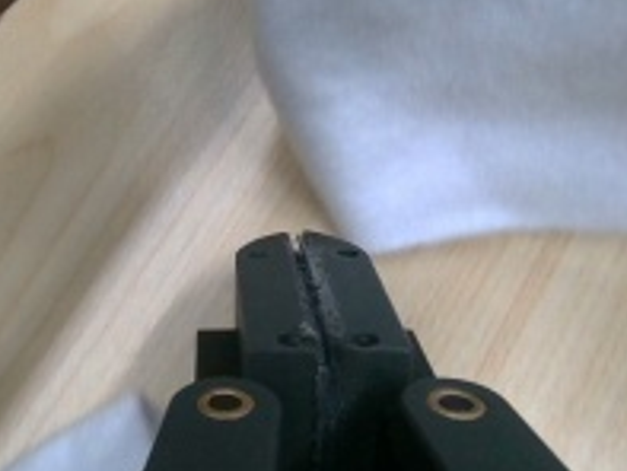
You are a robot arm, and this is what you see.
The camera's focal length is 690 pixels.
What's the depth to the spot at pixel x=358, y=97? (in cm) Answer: I'd estimate 11.2 cm.
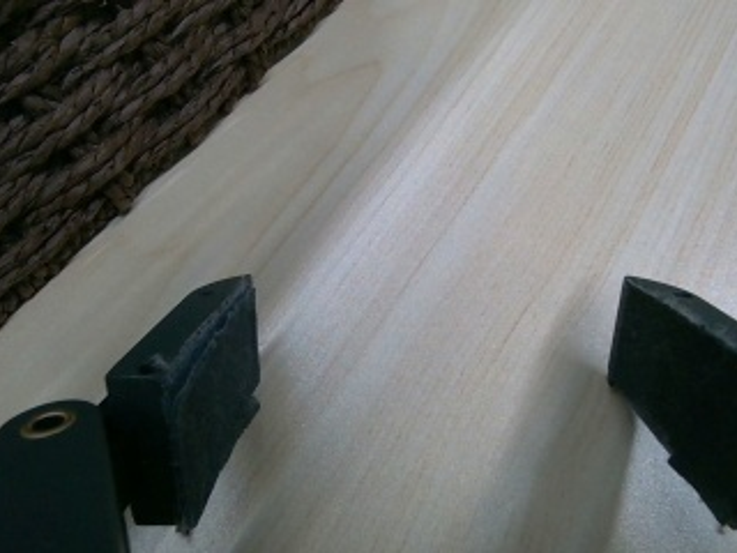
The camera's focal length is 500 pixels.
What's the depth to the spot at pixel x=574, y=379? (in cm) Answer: I'd estimate 10.4 cm.
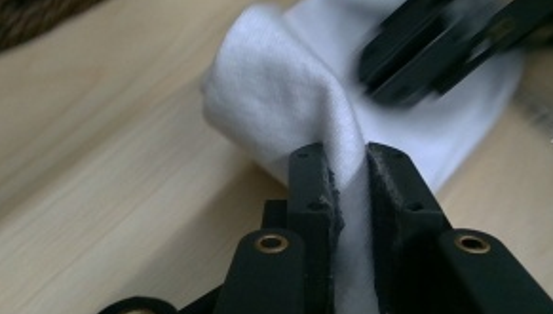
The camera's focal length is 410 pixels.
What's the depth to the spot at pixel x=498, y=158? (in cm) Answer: I'd estimate 17.2 cm.
